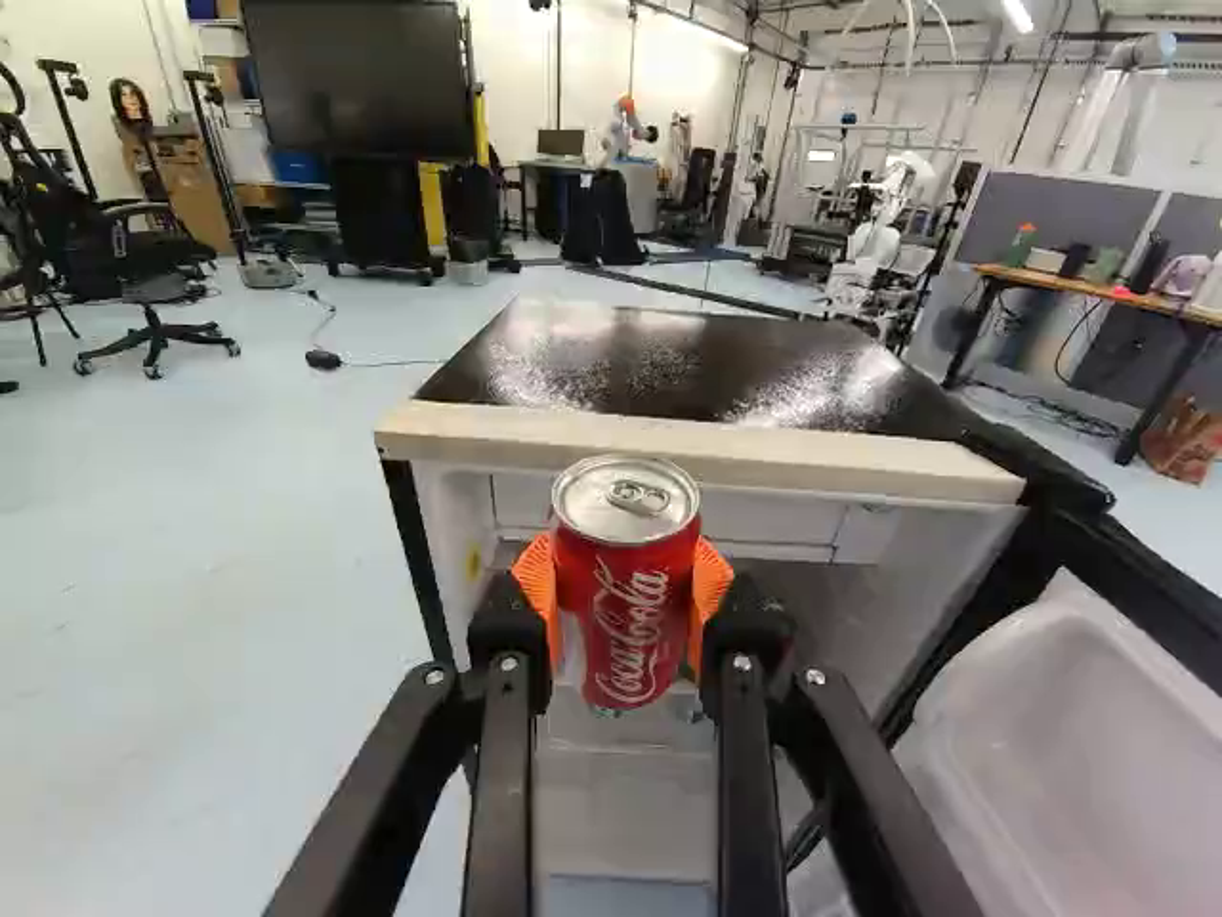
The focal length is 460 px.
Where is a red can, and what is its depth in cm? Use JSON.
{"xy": [627, 593], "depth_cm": 17.0}
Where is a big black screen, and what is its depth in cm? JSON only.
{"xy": [361, 86], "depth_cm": 296.1}
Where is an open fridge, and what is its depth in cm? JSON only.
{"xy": [728, 455], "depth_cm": 30.3}
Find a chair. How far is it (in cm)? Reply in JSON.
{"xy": [153, 270], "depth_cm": 185.2}
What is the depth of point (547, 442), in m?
0.301
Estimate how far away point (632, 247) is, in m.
5.542
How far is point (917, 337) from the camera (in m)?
3.250
